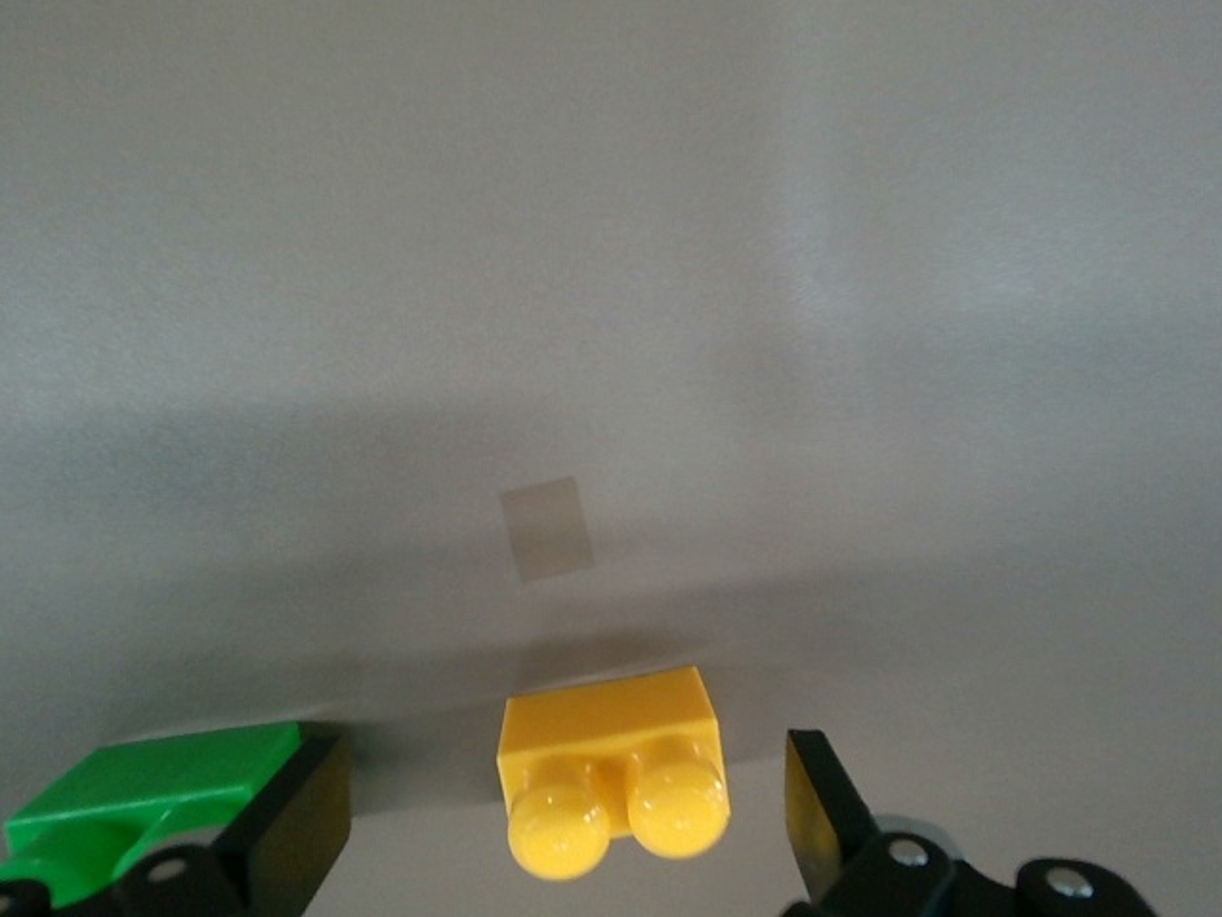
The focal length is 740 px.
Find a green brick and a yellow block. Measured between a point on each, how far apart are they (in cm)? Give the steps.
Green brick: at (136, 812), depth ≈ 20.1 cm
Yellow block: at (611, 768), depth ≈ 21.1 cm
Offset in the image plane ≈ 13.1 cm
Depth offset = 21.1 - 20.1 = 1.0 cm
Distance = sqrt(offset in the image plane^2 + depth offset^2) = sqrt(13.1^2 + 1.0^2) = 13.1 cm
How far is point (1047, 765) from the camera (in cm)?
26.0
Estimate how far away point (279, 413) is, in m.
0.23
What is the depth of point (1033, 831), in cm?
26.3
